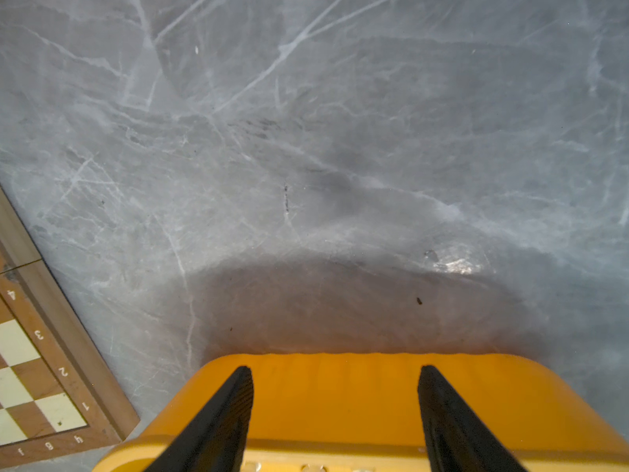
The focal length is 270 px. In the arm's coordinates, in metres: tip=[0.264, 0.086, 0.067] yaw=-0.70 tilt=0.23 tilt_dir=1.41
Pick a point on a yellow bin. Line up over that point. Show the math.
Yellow bin: pixel (336, 418)
Where the gripper would land: (343, 296)
Offset right in the picture: about 0.001 m
Offset up in the picture: about -0.032 m
Picture right, in the arm's axes = (cos(yaw), sin(yaw)) = (cos(-0.70), sin(-0.70)) = (0.765, -0.644)
Picture up, in the arm's axes = (-sin(yaw), cos(yaw)) = (0.644, 0.765)
Move = offset right * picture right + offset up * picture up = 0.001 * (0.765, -0.644) + (-0.032) * (0.644, 0.765) = (-0.020, -0.025) m
Target = tip + move = (0.264, 0.086) + (-0.020, -0.025) = (0.244, 0.061) m
Distance to move = sqrt((-0.020)^2 + (-0.025)^2) = 0.032 m
Already lined up (within 0.02 m)? 0.032 >= 0.02, so no
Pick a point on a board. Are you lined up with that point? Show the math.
Board: pixel (48, 405)
Where the gripper would land: (343, 296)
Offset right in the picture: about -0.186 m
Offset up in the picture: about -0.073 m
Picture right, in the arm's axes = (cos(yaw), sin(yaw)) = (cos(-0.70), sin(-0.70)) = (0.765, -0.644)
Picture up, in the arm's axes = (-sin(yaw), cos(yaw)) = (0.644, 0.765)
Move = offset right * picture right + offset up * picture up = -0.186 * (0.765, -0.644) + (-0.073) * (0.644, 0.765) = (-0.189, 0.064) m
Target = tip + move = (0.264, 0.086) + (-0.189, 0.064) = (0.075, 0.150) m
Distance to move = sqrt((-0.189)^2 + 0.064^2) = 0.200 m
Lined up (within 0.02 m)? 0.200 >= 0.02, so no
